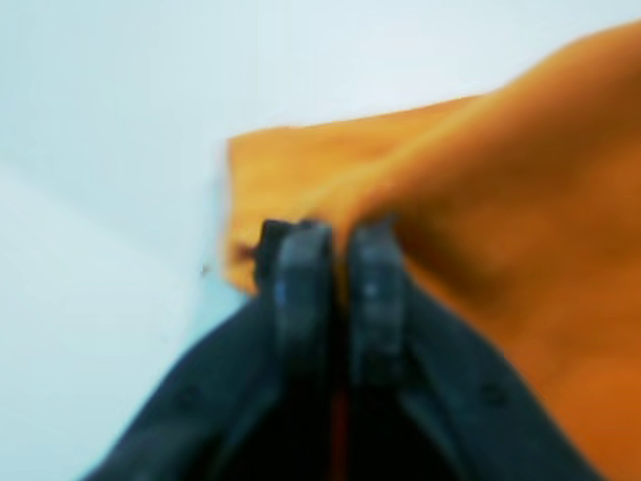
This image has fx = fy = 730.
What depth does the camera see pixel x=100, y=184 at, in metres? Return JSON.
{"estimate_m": 0.228}
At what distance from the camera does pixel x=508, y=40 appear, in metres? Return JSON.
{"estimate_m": 0.215}
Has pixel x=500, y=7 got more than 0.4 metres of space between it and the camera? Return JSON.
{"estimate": false}
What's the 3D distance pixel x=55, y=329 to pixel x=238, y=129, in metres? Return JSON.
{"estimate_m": 0.079}
